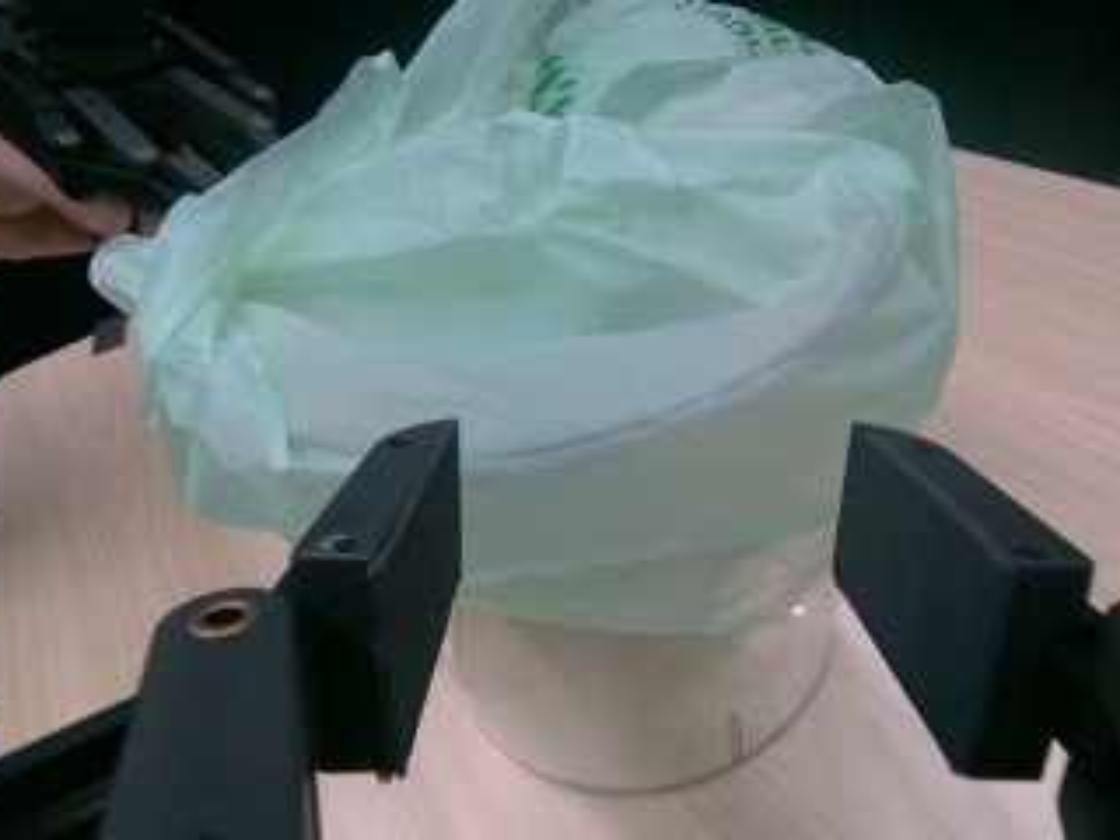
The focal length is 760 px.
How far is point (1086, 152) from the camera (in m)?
1.493
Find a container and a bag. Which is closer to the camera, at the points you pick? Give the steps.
Container: at (642, 701), depth ≈ 25.2 cm
Bag: at (589, 295), depth ≈ 16.4 cm
Comparison: 16.4 < 25.2
Closer to the camera: bag
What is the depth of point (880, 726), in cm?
23.2
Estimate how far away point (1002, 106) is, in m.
1.372
